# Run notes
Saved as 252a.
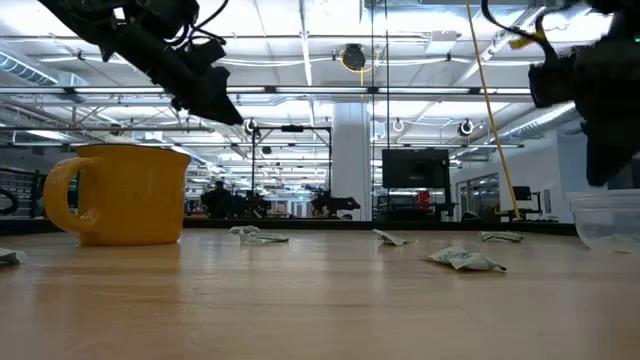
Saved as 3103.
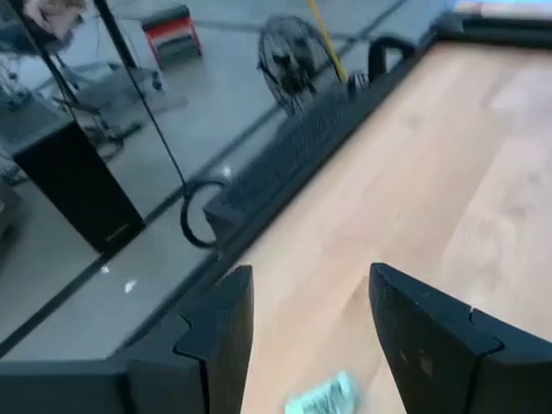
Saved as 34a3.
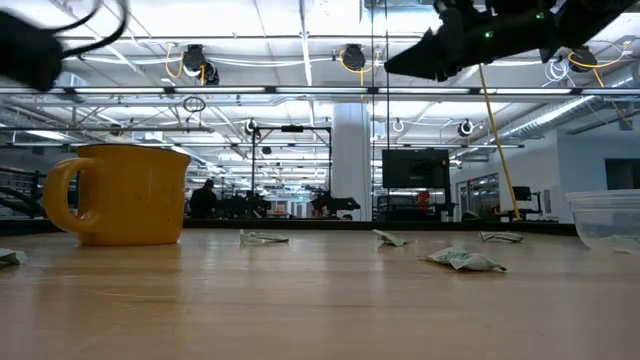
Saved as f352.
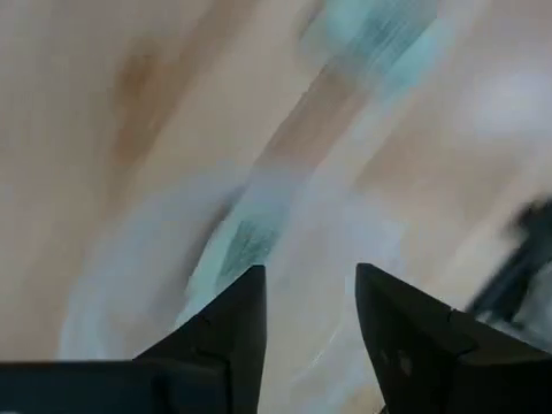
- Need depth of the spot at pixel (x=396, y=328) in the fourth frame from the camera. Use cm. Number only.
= 7.8
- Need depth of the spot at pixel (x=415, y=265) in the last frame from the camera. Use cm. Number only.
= 22.5
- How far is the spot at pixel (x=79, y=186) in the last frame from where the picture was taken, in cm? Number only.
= 13.6
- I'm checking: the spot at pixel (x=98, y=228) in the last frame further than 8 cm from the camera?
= yep
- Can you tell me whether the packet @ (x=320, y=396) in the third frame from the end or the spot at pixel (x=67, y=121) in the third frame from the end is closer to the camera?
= packet @ (x=320, y=396) in the third frame from the end
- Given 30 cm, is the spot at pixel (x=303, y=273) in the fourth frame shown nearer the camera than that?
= yep
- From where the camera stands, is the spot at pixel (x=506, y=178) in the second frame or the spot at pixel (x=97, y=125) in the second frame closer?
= spot at pixel (x=506, y=178) in the second frame
